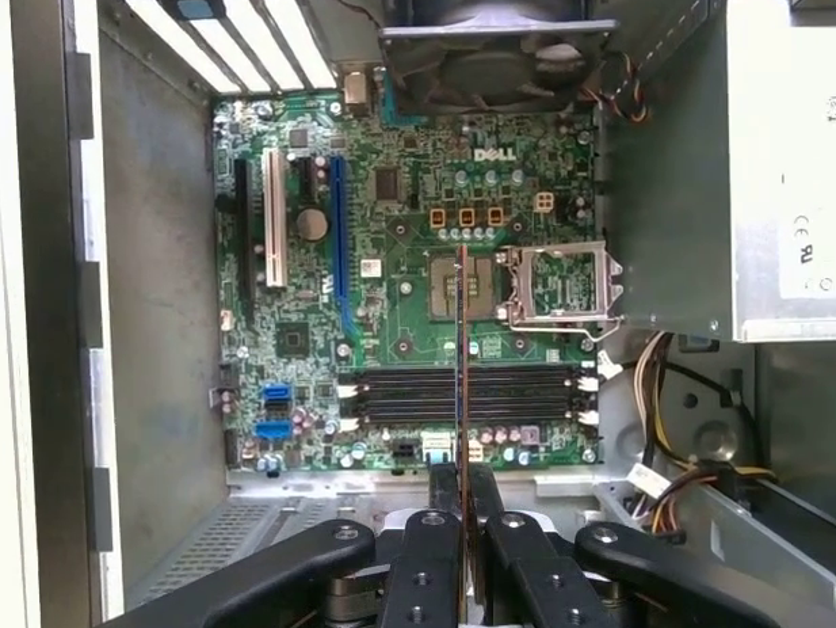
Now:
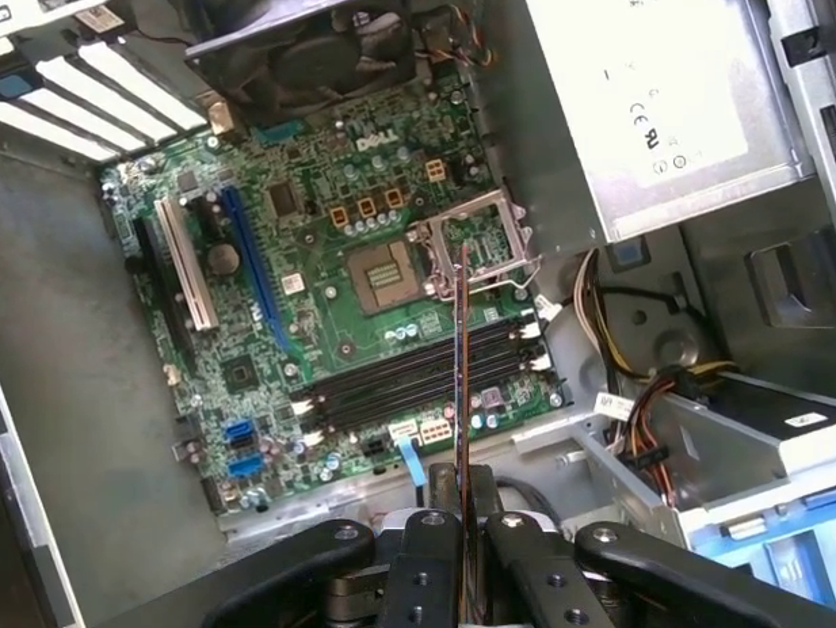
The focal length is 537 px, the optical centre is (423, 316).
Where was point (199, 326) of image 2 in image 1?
[270, 282]
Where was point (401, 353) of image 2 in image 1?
[455, 367]
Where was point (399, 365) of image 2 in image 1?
[449, 378]
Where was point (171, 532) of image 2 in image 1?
[189, 475]
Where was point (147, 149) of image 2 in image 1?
[269, 95]
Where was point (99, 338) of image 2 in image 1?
[176, 267]
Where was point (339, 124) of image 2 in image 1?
[465, 128]
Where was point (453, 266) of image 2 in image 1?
[532, 299]
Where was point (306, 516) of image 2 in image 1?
[313, 494]
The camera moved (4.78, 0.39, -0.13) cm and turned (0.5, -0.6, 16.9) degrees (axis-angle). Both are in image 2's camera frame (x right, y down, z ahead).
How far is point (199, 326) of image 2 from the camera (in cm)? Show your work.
Same point in image 1: (270, 282)
Lens distortion: small
Corrected for the turn = (270, 282) rotated by (-0.5, 0.6, -16.9) degrees = (273, 332)
Disparity in x = 273 - 199 = 74 px
Pixels from centre = 273 - 423 = -150 px
Depth = (focal length * move right - pixels from centre * move ahead) / disparity = (537 * 4.78 - (-150) * (-0.13)) / 74 = (2566.86 - 19.5) / 74 = 2547.36 / 74 = 34.4 cm
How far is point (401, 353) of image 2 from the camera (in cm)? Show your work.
Same point in image 1: (455, 367)
Lens distortion: small
Corrected for the turn = (455, 367) rotated by (-0.5, 0.6, -16.9) degrees = (475, 359)
Disparity in x = 475 - 401 = 74 px
Pixels from centre = 475 - 423 = 52 px
Depth = (focal length * move right - pixels from centre * move ahead) / disparity = (537 * 4.78 - 52 * (-0.13)) / 74 = (2566.86 - (-6.76)) / 74 = 2573.62 / 74 = 34.8 cm
